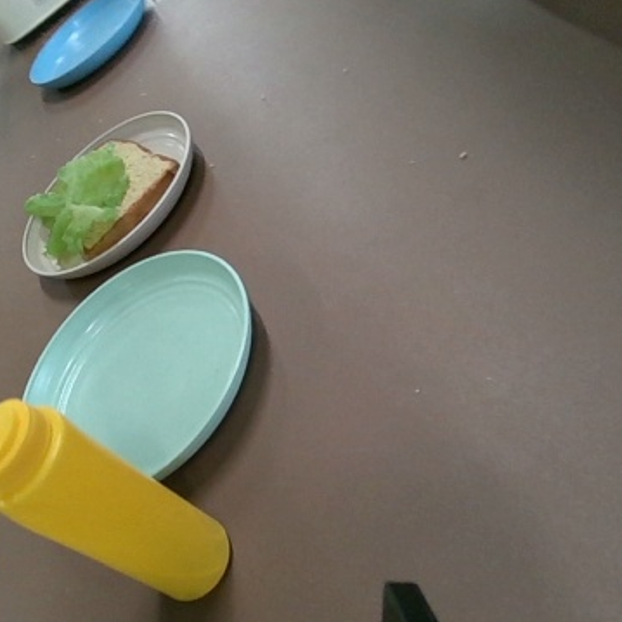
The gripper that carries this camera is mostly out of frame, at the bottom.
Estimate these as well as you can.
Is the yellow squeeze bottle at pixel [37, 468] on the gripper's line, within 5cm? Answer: No.
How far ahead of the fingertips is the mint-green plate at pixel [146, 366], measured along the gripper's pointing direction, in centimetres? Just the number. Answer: 31.9
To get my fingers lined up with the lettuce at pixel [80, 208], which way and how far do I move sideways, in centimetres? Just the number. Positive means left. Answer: 11.3
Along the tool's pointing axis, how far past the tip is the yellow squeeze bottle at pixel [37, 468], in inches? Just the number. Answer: 4.2
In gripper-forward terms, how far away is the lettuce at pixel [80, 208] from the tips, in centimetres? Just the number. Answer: 40.4
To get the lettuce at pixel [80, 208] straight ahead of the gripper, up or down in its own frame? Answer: up
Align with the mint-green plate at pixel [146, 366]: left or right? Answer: left
